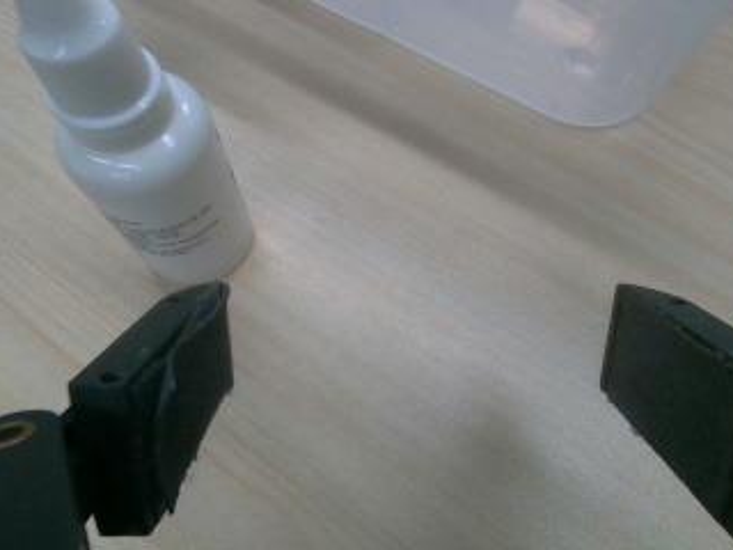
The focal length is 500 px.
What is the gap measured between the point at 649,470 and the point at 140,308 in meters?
0.14

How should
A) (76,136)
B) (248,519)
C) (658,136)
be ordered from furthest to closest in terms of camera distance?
1. (658,136)
2. (248,519)
3. (76,136)

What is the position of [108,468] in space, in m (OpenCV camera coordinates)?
(-0.032, 0.024, 0.062)

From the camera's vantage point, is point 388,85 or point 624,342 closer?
point 624,342

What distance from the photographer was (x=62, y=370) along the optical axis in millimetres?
131

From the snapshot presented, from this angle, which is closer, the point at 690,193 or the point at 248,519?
the point at 248,519

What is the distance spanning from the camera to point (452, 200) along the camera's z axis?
0.15m

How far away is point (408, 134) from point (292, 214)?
4.7 centimetres

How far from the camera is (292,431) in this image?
0.13 metres

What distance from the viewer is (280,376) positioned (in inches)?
5.20

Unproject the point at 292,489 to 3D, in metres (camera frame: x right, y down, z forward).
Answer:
(-0.018, 0.053, 0.122)

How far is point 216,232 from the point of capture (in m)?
0.12

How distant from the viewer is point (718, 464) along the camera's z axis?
0.07 metres

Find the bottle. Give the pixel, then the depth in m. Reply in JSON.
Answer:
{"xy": [143, 161], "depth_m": 0.092}

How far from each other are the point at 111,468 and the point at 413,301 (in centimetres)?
9.3

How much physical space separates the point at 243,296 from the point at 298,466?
4.8cm

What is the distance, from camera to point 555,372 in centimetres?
13.5

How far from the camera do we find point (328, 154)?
159 mm
